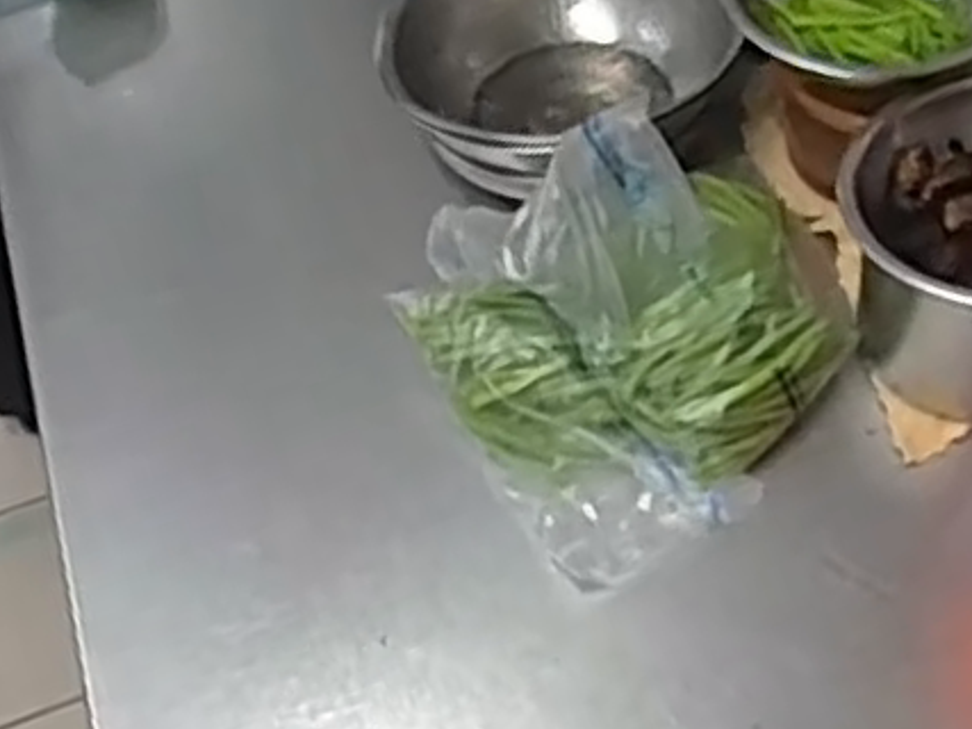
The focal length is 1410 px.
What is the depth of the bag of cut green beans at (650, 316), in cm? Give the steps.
Edges: (548, 166), (753, 500)
Real size: about 21.9 cm
Size in the image = sqrt((753 - 548)^2 + (500 - 166)^2) = 392 px
Depth = focal length * real size / size in the image = 1410 * 21.9 / 392 = 78.8 cm
